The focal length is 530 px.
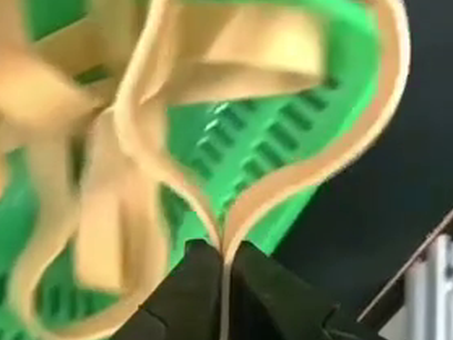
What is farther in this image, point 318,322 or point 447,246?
point 447,246

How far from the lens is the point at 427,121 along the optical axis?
0.796ft

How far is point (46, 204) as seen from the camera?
16.8 centimetres

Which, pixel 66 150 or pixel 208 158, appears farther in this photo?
pixel 208 158

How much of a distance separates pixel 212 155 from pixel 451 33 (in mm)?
114

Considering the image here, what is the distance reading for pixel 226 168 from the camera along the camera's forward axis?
179 millimetres

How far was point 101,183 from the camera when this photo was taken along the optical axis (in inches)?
6.38

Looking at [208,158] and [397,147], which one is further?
[397,147]

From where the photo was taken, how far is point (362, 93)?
142 millimetres

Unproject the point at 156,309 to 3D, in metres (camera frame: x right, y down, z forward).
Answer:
(-0.010, 0.020, 0.073)

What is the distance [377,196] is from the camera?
25.7cm

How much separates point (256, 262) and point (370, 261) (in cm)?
20.2

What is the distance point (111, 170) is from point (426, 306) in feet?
0.62

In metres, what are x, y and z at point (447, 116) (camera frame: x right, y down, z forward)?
(0.098, -0.024, 0.245)

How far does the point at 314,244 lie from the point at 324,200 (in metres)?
0.03

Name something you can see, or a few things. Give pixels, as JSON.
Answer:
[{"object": "tan rubber band", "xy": [276, 67]}]

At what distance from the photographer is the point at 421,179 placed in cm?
26.1

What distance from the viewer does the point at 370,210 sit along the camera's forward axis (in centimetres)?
26.0
